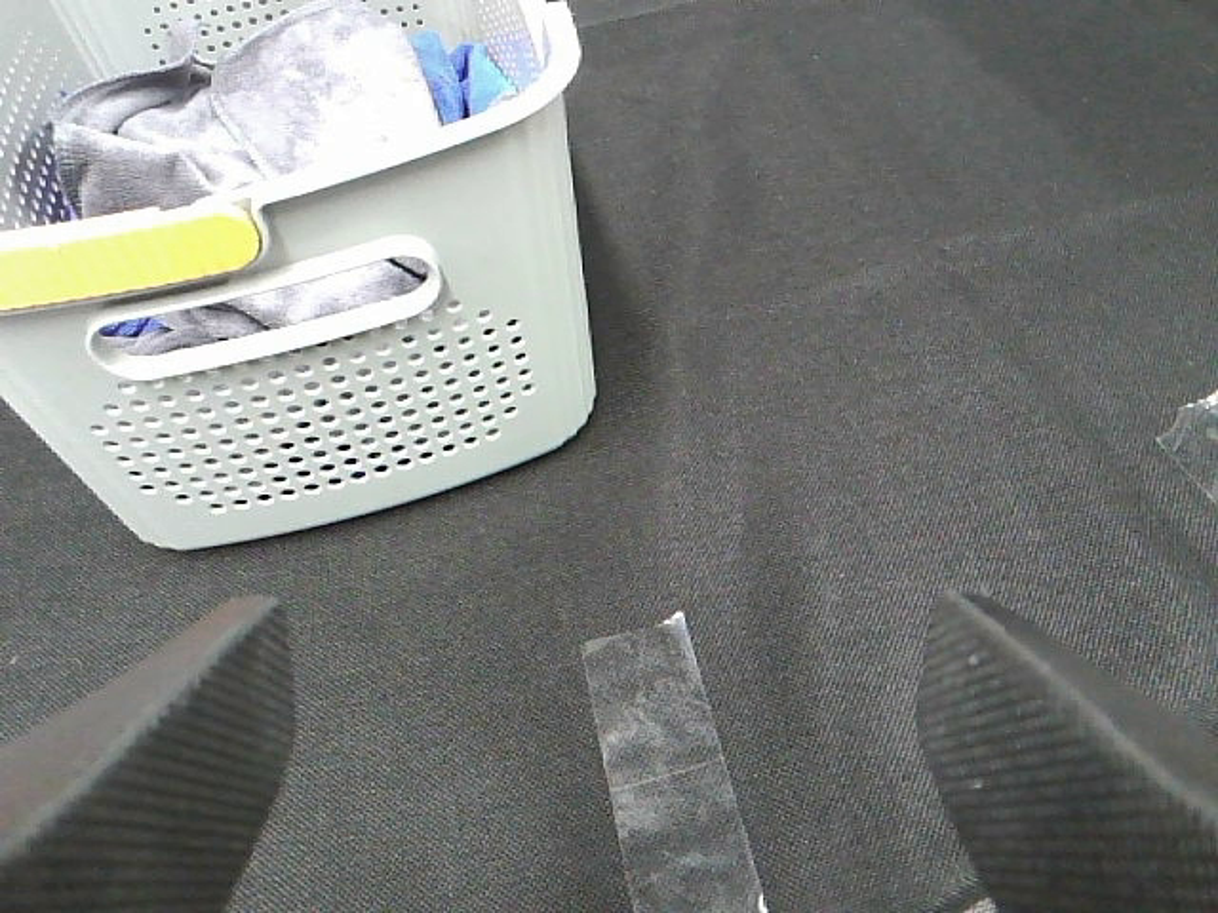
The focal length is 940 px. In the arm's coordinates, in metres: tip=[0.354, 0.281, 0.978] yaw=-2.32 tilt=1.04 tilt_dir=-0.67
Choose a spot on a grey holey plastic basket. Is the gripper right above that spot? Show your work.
Grey holey plastic basket: pixel (383, 438)
Going straight down, the gripper lands: below the picture
Gap right in the picture ≈ -0.115 m
Gap up in the picture ≈ 0.191 m
Picture right, in the arm's axes = (cos(yaw), sin(yaw)) = (cos(-2.32), sin(-2.32)) = (-0.681, -0.732)
Picture up, in the arm's axes = (-sin(yaw), cos(yaw)) = (0.732, -0.681)
Move = gap right × picture right + gap up × picture up = -0.115 × (-0.681, -0.732) + 0.191 × (0.732, -0.681) = (0.218, -0.046) m
New position = tip + move = (0.354, 0.281) + (0.218, -0.046) = (0.572, 0.235) m
Length of the move = √(0.218² + (-0.046)²) = 0.223 m
Lined up (within 0.02 m)? 0.223 ≥ 0.02, so no
